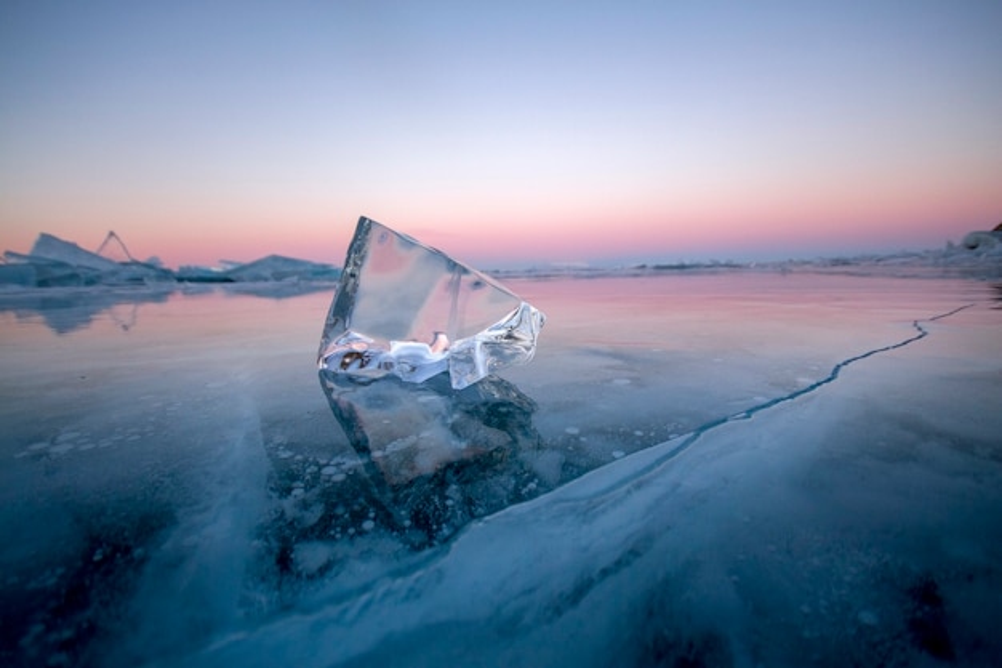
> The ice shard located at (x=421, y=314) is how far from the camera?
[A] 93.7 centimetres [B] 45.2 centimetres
A
